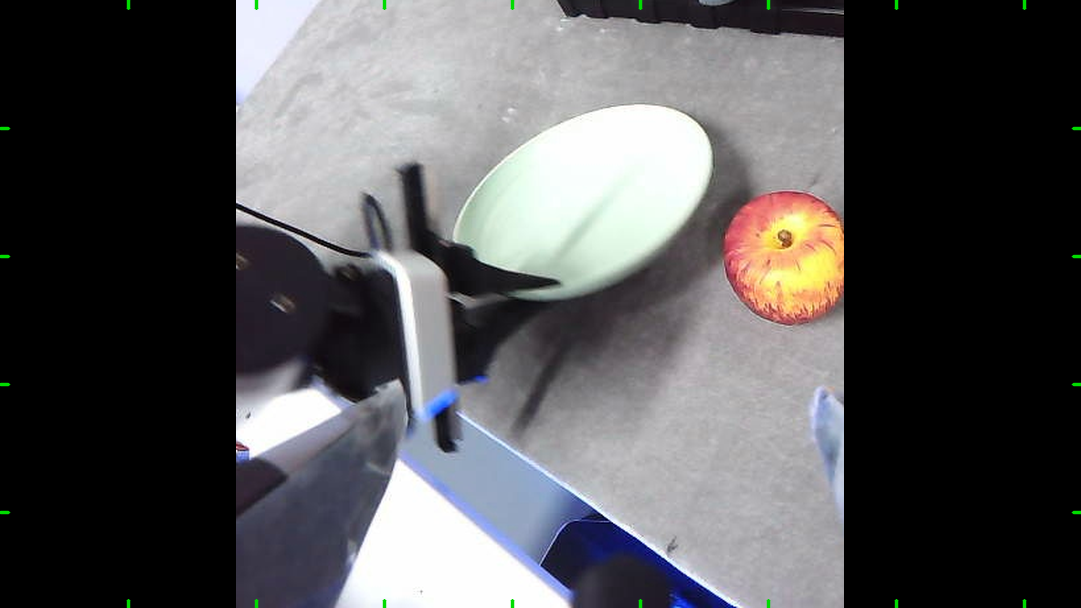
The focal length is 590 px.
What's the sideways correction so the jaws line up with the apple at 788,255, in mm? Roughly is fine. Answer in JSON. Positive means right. {"right_mm": 94}
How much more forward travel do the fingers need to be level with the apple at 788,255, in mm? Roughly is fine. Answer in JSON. {"estimate_mm": 188}
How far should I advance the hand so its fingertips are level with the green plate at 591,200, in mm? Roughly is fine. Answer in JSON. {"estimate_mm": 329}
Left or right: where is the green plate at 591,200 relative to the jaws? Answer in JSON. {"estimate": "left"}
